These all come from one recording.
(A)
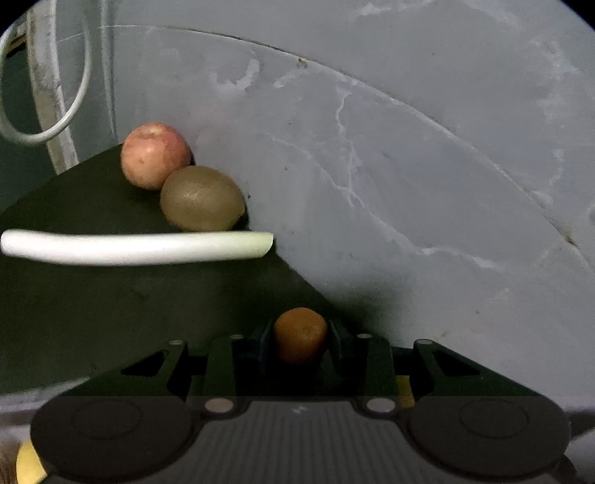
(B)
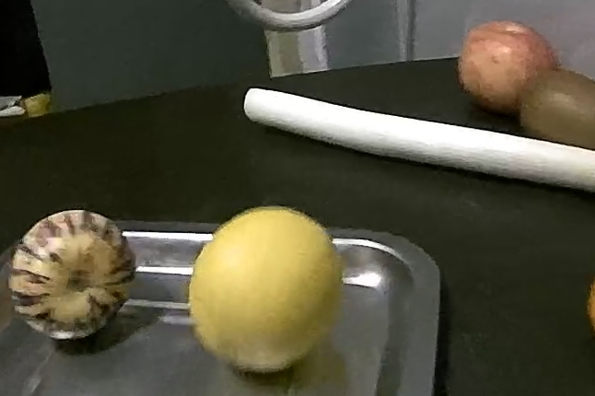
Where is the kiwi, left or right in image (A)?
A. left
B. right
A
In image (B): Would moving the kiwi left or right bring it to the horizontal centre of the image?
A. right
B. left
B
